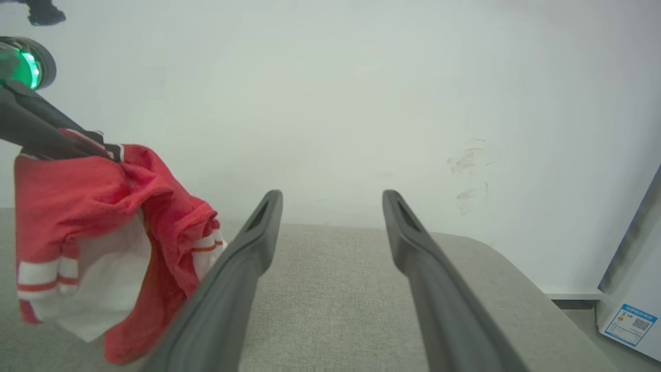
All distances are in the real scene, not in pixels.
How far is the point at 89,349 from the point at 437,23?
0.743 metres

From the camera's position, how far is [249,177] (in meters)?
0.641

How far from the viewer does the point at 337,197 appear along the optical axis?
66.1 cm

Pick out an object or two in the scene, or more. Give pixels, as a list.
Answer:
- garment (78, 206)

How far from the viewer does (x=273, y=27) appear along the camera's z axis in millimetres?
532

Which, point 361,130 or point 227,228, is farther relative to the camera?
point 361,130

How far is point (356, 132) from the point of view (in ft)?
1.980

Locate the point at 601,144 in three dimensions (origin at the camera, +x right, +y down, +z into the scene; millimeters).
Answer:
(701, -101, 613)

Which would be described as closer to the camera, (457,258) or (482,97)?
(457,258)

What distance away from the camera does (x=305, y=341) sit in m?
0.253

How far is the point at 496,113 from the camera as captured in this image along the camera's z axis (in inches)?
23.19

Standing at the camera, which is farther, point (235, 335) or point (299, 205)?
point (299, 205)

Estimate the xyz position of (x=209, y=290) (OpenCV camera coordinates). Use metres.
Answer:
(-0.032, 0.029, 0.066)

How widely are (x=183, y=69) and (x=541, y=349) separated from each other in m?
0.779

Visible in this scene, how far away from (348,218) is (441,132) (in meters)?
0.319

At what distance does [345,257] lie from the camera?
1.286ft

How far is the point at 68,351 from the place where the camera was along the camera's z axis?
0.711 ft

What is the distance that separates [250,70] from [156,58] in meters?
0.215
